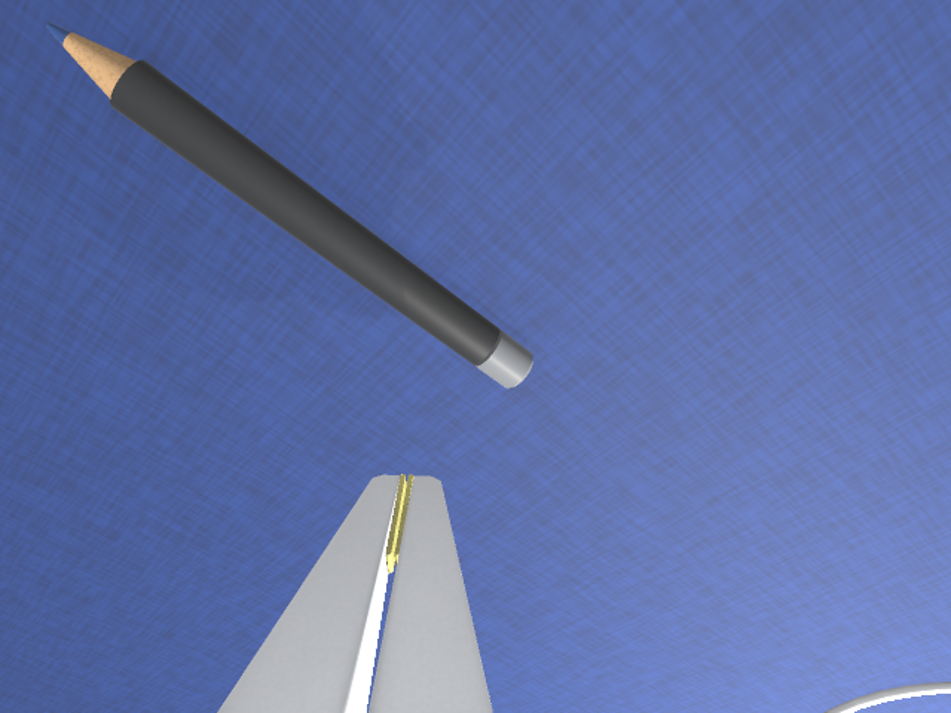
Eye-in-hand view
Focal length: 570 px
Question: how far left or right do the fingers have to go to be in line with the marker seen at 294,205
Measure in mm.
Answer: Left: 29 mm.

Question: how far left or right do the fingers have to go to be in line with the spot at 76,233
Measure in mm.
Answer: Left: 97 mm.

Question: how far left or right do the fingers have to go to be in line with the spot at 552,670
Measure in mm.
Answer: Right: 52 mm.

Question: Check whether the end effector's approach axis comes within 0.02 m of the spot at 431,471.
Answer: No.

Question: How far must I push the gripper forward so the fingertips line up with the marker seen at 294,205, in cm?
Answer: Roughly 4 cm.

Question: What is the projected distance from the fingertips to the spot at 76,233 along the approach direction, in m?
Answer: Roughly 0.05 m.

